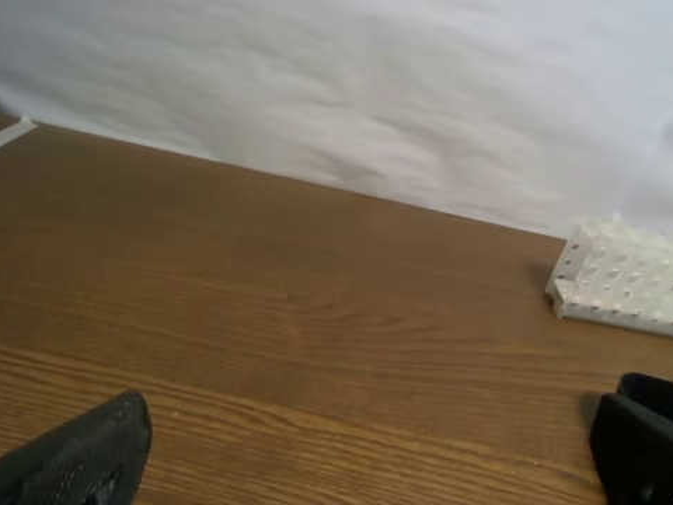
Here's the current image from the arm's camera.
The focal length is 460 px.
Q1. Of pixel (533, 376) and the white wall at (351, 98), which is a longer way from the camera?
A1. the white wall at (351, 98)

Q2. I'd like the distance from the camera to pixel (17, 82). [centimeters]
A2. around 65.8 centimeters

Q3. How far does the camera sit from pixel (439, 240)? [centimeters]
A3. around 55.3 centimeters

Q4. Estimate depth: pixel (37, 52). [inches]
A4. around 24.9 inches

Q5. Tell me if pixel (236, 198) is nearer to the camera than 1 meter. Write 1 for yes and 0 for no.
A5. 1

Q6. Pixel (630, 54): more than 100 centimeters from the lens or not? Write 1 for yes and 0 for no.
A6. 0

